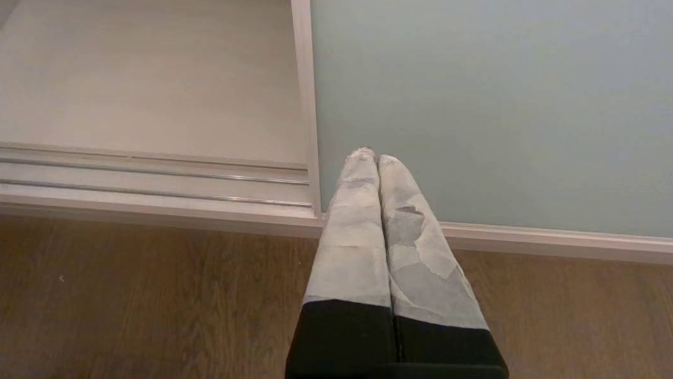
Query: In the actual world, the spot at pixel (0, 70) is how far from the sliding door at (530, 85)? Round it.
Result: approximately 96 centimetres
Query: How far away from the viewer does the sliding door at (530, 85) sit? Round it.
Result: approximately 39 centimetres
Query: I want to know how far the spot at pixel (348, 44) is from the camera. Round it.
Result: approximately 35 centimetres
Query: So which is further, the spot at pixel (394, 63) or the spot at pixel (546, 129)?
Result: the spot at pixel (546, 129)
